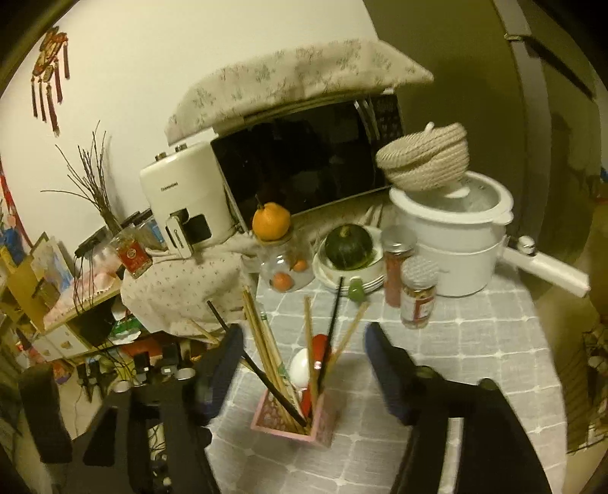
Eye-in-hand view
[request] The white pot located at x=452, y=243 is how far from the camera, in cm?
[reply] 30.5 cm.
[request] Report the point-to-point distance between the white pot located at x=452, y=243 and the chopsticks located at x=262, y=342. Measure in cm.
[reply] 30.1 cm.
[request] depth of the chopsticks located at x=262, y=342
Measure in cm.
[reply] 24.8 cm.
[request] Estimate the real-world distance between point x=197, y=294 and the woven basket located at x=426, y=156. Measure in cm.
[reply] 63.1 cm.
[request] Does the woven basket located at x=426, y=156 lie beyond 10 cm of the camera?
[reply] Yes.
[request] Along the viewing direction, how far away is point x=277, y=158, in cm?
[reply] 46.8 cm.
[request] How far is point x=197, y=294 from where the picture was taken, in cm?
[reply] 60.9 cm.
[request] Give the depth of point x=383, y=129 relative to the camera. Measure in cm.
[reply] 45.6 cm.
